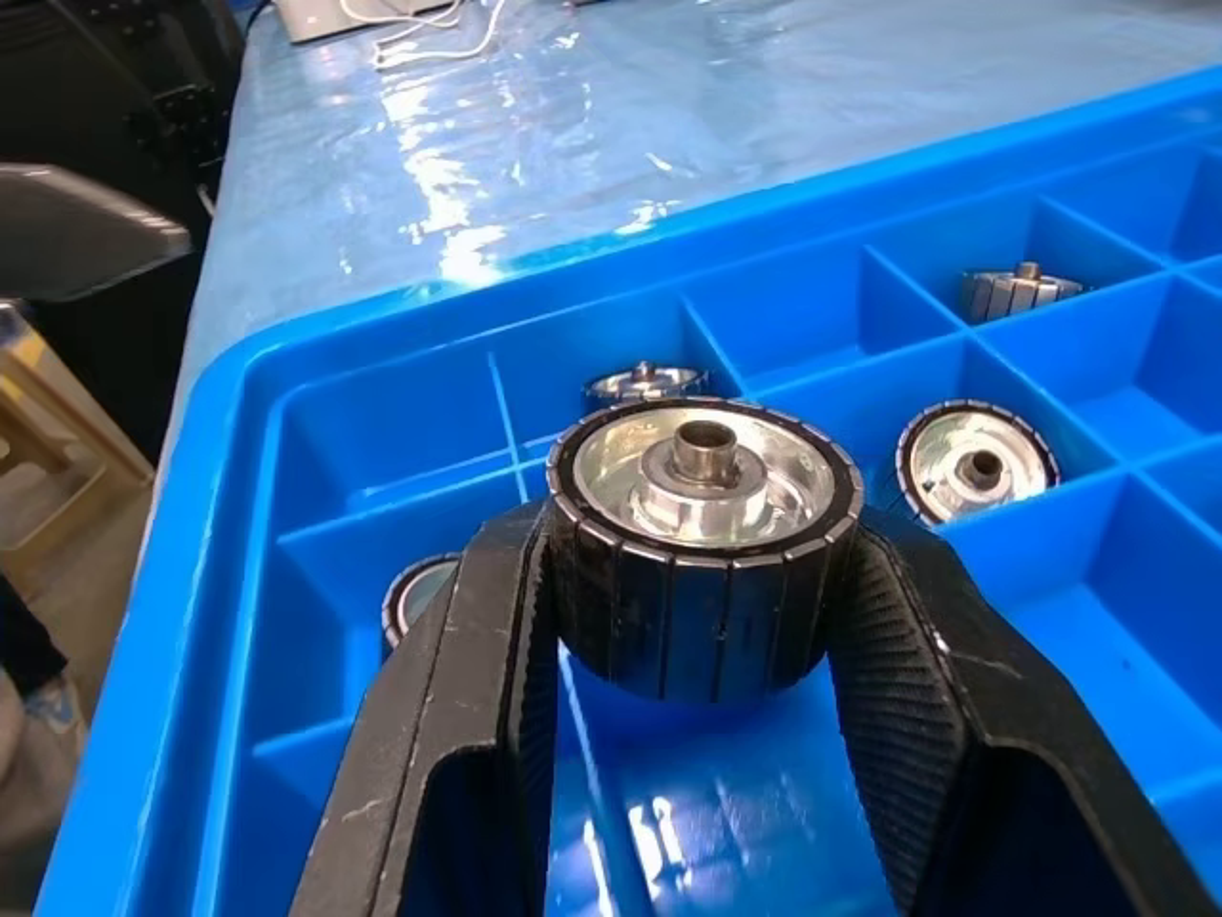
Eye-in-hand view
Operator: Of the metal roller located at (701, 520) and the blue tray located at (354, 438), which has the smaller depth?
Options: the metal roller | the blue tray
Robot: the metal roller
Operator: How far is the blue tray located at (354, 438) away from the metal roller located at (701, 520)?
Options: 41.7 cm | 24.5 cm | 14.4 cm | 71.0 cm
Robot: 14.4 cm
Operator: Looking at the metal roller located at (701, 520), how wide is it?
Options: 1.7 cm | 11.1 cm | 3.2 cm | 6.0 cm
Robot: 3.2 cm
